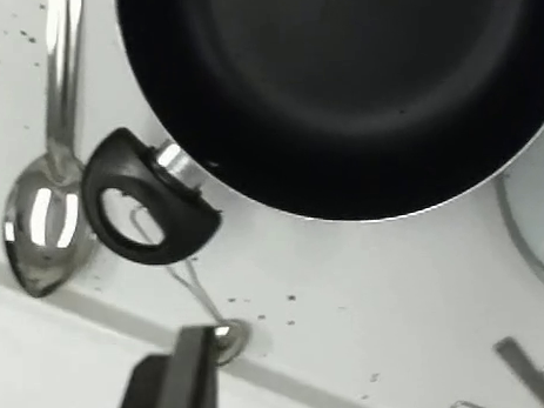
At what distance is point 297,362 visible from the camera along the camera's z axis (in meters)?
0.64

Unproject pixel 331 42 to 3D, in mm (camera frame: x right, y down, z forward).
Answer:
(38, -101, 550)

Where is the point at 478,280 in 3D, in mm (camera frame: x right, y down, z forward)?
(145, 54, 599)

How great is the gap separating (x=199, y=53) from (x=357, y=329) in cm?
22.6

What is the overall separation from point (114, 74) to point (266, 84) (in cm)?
10.4

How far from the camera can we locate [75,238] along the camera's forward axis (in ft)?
1.91

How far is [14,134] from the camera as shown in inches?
23.92

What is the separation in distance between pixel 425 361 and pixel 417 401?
1.36 inches

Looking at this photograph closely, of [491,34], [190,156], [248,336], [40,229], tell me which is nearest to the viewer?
[190,156]

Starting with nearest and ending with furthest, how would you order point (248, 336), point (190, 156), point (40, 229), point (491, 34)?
point (190, 156) → point (491, 34) → point (40, 229) → point (248, 336)

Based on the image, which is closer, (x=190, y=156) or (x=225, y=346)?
(x=190, y=156)

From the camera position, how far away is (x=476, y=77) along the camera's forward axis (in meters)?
0.53

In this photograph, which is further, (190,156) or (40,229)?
(40,229)

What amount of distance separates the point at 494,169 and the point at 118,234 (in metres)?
0.21

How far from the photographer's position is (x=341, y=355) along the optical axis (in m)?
0.63

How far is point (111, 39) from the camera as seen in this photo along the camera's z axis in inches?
22.76

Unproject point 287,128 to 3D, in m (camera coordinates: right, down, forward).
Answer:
(0.010, -0.048, 0.562)

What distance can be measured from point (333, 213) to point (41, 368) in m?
0.30

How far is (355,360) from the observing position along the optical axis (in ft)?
2.06

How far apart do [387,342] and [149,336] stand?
174mm

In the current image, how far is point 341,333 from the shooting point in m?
0.62

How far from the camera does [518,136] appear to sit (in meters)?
0.46
